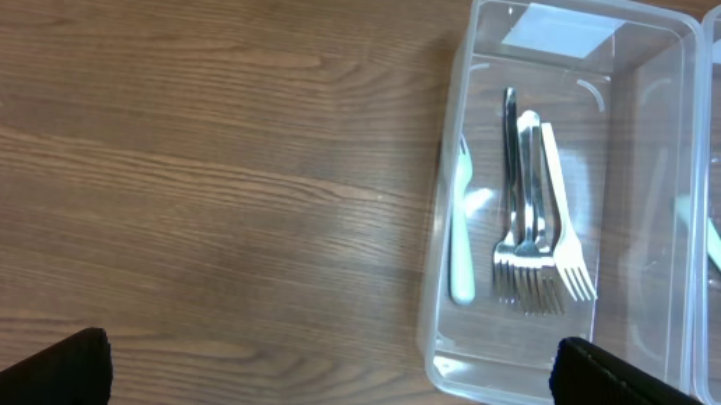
point (506, 183) distance from lens (centimetres):
44.1
point (207, 289) distance from lens (centimetres):
41.0
point (2, 35) distance from lens (centimetres):
42.7
point (362, 238) distance from lens (centimetres):
42.7
point (681, 369) distance from lens (centimetres):
33.5
point (390, 263) distance from lens (centimetres):
42.6
d(point (390, 263), point (362, 238)) (centimetres):
3.5
